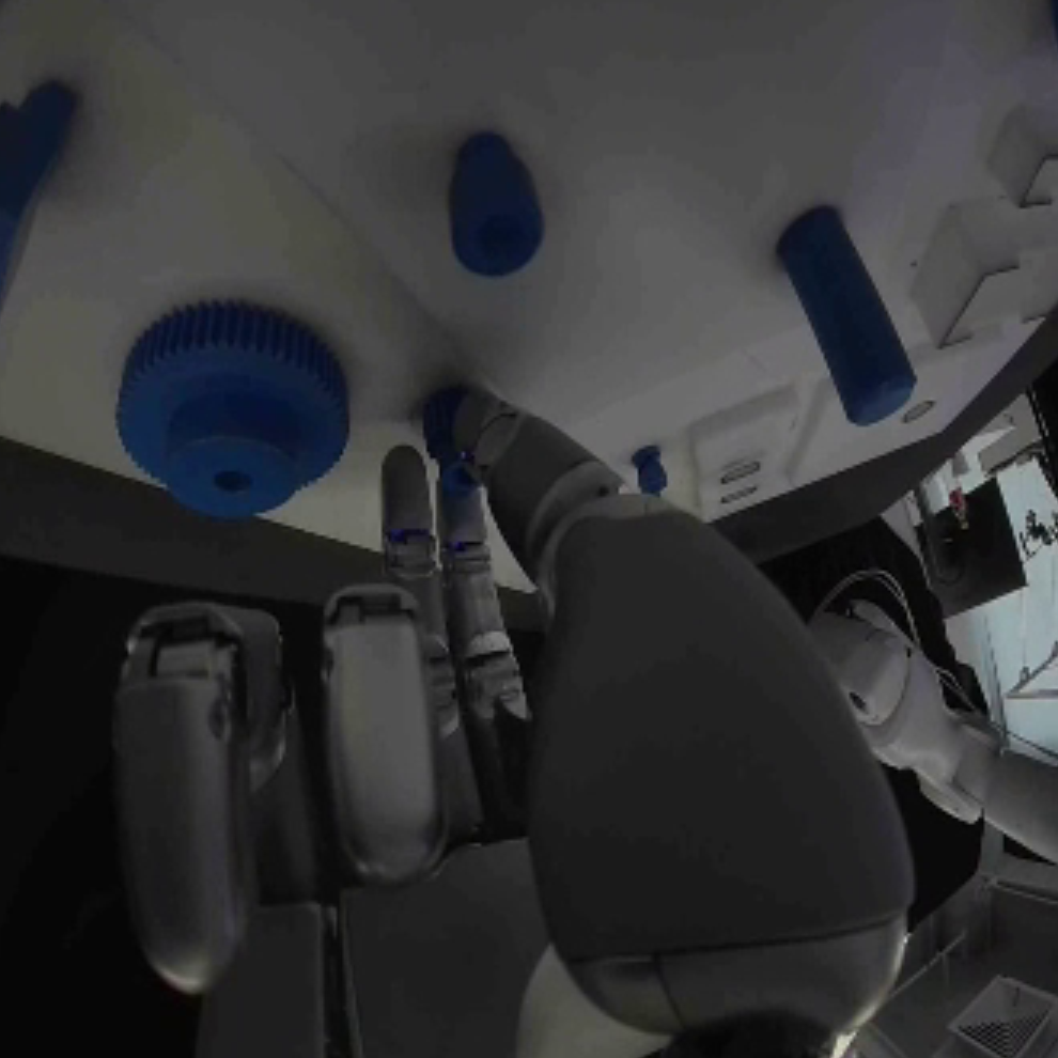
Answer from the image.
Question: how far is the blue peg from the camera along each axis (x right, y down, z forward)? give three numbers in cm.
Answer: (-0.8, -3.9, 4.6)

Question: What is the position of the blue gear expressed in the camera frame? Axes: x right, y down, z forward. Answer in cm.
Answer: (-7.0, -3.1, 7.4)

